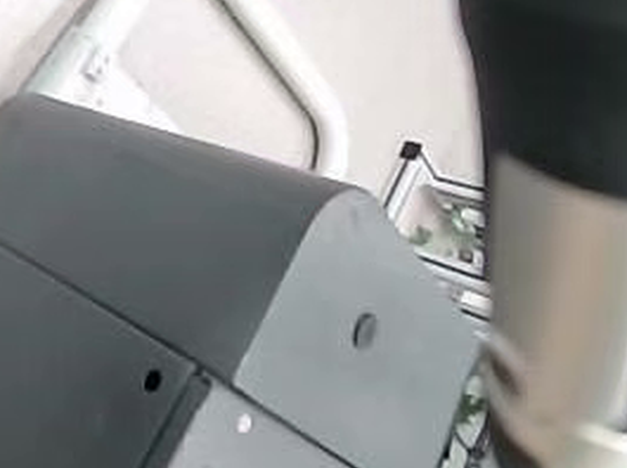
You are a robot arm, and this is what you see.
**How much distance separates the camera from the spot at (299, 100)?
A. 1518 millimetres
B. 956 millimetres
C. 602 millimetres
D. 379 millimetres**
B

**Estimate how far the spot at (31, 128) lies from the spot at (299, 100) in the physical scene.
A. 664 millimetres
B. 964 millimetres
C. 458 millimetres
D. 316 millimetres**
C

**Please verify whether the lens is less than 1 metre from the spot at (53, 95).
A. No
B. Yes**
B

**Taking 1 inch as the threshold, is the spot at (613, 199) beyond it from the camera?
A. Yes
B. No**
A

